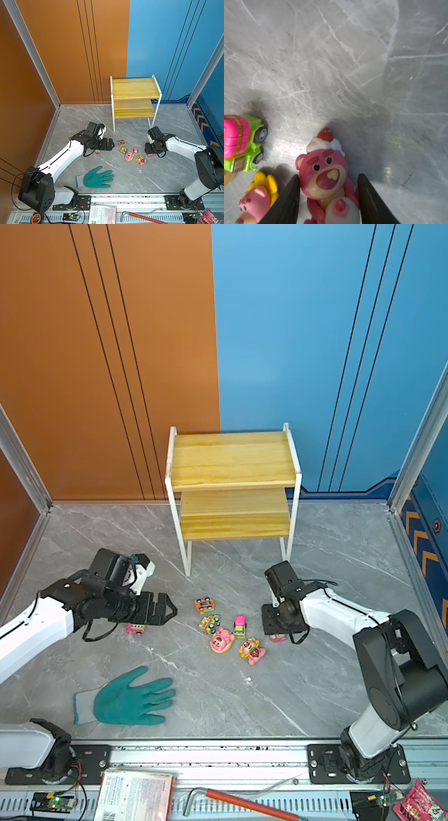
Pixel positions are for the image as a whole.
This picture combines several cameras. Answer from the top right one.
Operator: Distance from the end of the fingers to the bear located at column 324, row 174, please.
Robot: About 0.6 inches straight-line.
